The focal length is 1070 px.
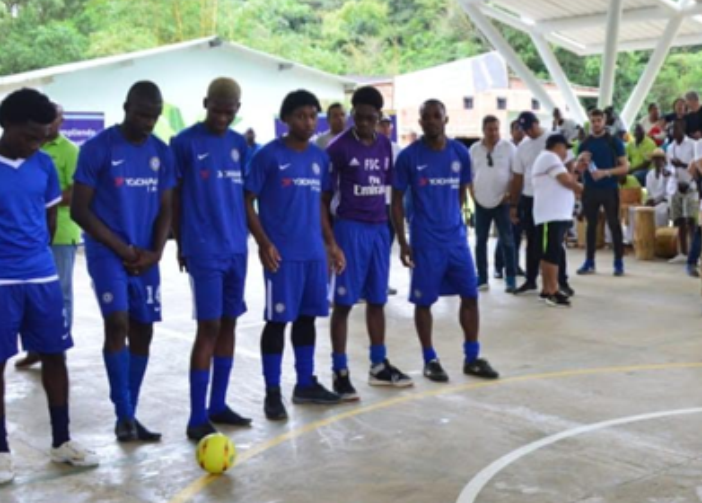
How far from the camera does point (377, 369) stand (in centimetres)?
742

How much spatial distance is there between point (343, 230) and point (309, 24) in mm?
56393

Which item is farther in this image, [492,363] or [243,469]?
[492,363]

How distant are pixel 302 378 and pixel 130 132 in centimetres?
205

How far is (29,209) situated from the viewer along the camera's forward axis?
17.8 feet

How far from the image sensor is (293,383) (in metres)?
7.66

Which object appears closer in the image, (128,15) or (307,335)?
(307,335)

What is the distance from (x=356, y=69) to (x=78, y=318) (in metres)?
46.2

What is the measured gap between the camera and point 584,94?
3844 cm

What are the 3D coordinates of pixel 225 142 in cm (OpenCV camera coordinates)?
(-71, -62, 621)

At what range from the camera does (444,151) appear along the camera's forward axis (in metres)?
7.41

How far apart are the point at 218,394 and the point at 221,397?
0.12ft

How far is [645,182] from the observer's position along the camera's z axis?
15.9m

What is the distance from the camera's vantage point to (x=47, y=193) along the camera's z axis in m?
5.62

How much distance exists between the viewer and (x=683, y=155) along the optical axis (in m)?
14.0

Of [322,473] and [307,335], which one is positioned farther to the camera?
[307,335]

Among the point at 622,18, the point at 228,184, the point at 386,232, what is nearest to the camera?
the point at 228,184

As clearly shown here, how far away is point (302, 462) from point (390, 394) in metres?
1.64

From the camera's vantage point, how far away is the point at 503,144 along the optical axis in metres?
12.0

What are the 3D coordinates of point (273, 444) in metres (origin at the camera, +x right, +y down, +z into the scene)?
(-0.43, 1.08, 6.00)

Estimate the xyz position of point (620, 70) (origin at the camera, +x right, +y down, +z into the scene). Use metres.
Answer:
(11.26, -7.56, 43.84)

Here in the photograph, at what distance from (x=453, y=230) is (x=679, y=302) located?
4.45 metres

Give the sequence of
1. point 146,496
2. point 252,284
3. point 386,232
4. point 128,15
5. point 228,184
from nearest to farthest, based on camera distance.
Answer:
point 146,496 < point 228,184 < point 386,232 < point 252,284 < point 128,15
